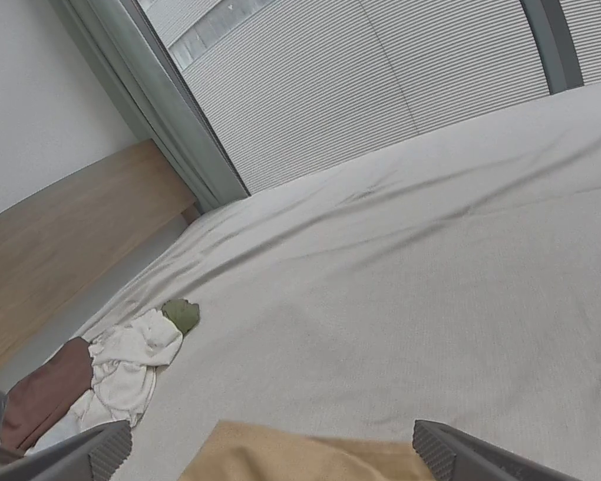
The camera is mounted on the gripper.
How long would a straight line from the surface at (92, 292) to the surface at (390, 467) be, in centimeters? About 112.6 centimeters apart.
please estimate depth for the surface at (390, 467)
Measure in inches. 6.8 inches or so.
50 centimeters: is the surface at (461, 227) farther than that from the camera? no
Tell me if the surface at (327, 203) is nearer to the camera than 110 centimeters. yes
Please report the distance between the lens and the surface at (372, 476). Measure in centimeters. That's 15.8 centimeters.
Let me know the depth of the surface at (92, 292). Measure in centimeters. Roughly 94.9 centimeters.
